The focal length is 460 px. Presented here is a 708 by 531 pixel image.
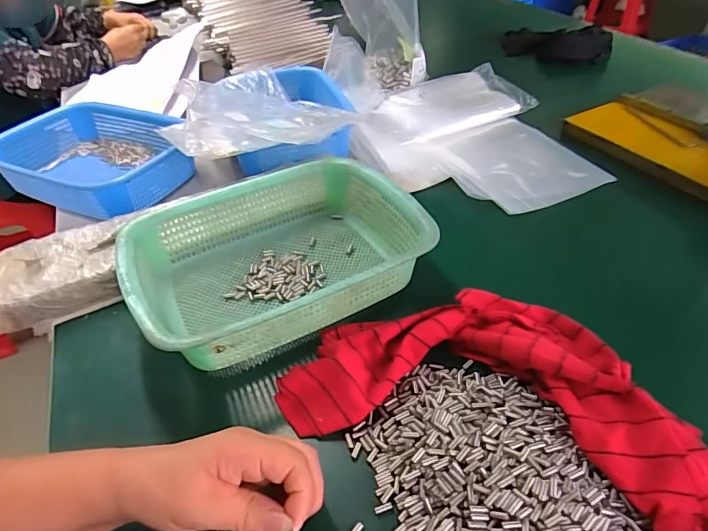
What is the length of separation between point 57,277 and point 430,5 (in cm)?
144.5

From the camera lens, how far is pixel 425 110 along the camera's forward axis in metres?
0.803

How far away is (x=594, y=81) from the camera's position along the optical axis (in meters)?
0.923

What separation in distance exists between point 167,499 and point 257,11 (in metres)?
1.128

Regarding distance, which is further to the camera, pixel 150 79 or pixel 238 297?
pixel 150 79

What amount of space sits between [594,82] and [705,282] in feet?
1.612

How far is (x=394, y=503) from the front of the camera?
348 millimetres

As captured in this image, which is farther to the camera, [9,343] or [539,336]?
[9,343]

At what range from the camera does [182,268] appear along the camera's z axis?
543 mm

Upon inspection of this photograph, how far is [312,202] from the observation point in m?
0.601

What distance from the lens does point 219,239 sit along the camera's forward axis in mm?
562

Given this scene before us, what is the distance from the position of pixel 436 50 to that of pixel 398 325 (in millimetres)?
1354

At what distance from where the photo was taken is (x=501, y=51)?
106.7cm

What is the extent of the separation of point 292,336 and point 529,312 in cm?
22.7

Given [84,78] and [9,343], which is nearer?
[84,78]

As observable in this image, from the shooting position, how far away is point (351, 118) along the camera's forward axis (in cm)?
67.4

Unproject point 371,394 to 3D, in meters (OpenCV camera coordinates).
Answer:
(0.015, 0.110, 0.398)

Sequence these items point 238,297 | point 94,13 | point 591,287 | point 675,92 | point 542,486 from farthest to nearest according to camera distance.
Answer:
point 94,13 → point 675,92 → point 591,287 → point 238,297 → point 542,486

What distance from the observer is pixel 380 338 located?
0.430m

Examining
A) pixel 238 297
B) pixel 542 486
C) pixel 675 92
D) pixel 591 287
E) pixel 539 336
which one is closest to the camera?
pixel 542 486

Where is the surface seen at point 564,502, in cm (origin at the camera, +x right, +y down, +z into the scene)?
(14.5, 16.4, 32.0)

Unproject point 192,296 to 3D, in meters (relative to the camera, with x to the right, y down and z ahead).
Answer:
(-0.179, 0.034, 0.513)

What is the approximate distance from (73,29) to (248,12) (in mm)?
551
